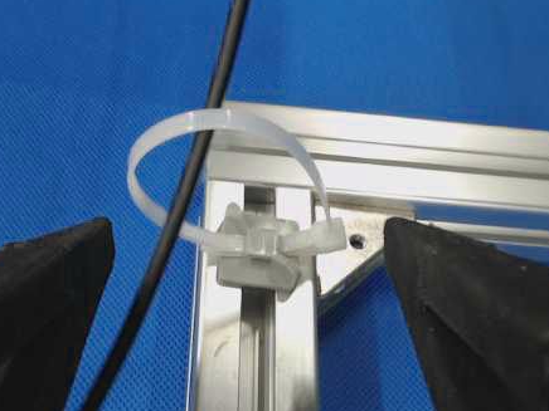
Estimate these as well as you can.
- Camera distance of point (309,288)?
- Point (309,288) sits about 20.5 cm away.
- Estimate the camera's range to point (380,175).
- Maybe 22.8 cm.
- Is point (108,311) less than 30 cm from the camera? (yes/no)
- Yes.
- How far away from the viewer does point (253,347) sit?
- Depth: 20.2 cm.
- Length of the straight line joining point (253,347) and point (108,311)?
- I get 4.8 cm.
- Estimate the distance that separates point (409,400) and point (309,288).
- It comes to 4.7 cm.
